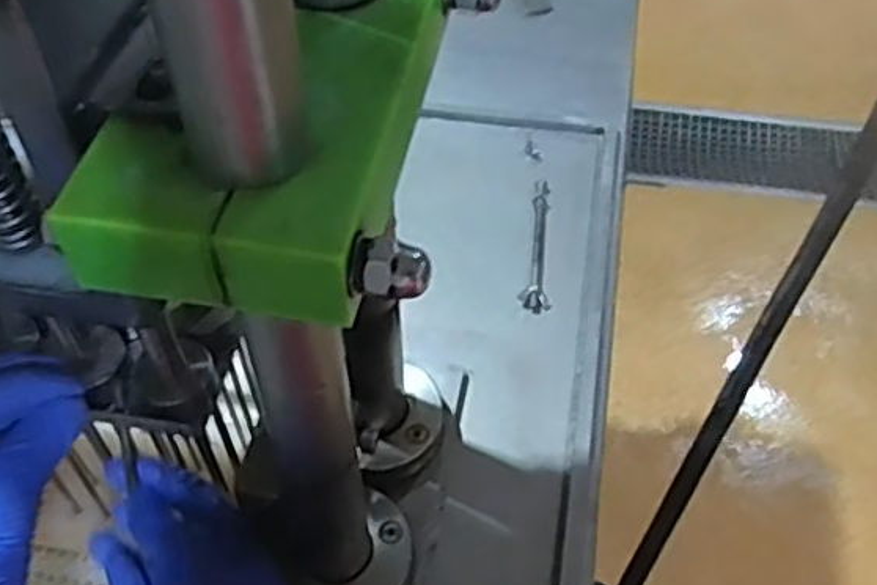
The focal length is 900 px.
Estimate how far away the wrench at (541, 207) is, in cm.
65.8
